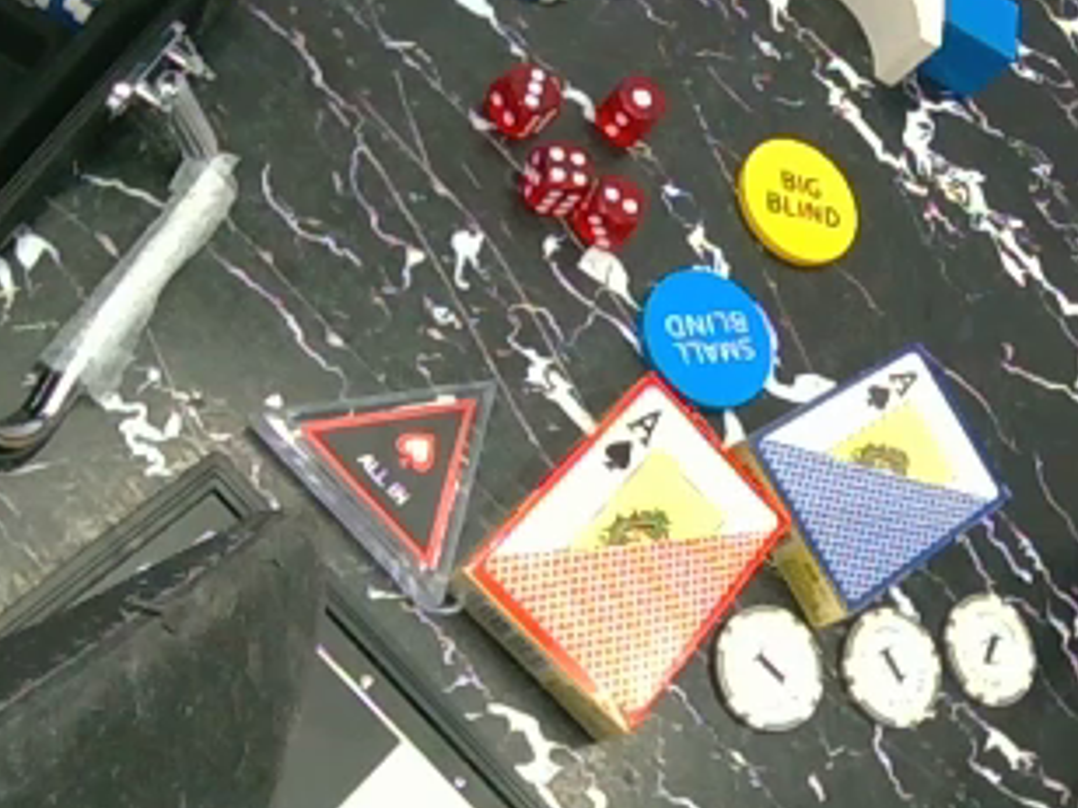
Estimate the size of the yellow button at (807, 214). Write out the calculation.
Physical size ~ 5.0 cm
Opposite edges: (749, 156), (846, 252)
Size in the image = sqrt((846 - 749)**2 + (252 - 156)**2) = 136 px
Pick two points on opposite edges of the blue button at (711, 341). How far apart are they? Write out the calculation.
Physical size ~ 5.0 cm
Opposite edges: (657, 287), (761, 391)
Size in the image = sqrt((761 - 657)**2 + (391 - 287)**2) = 147 px
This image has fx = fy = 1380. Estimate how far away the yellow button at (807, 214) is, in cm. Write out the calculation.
Distance from the camera = focal length * physical size / size in the image = 1380 * 5.0 / 136 = 50.7 cm
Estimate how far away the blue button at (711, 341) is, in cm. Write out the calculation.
Distance from the camera = focal length * physical size / size in the image = 1380 * 5.0 / 147 = 46.9 cm
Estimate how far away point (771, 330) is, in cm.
48.8
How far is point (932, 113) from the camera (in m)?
0.578
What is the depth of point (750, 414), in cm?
47.0
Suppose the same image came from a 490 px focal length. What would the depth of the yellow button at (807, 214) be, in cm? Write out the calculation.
Distance from the camera = focal length * physical size / size in the image = 490 * 5.0 / 136 = 18.0 cm
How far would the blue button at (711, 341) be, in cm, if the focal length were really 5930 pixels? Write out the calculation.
Distance from the camera = focal length * physical size / size in the image = 5930 * 5.0 / 147 = 201.7 cm
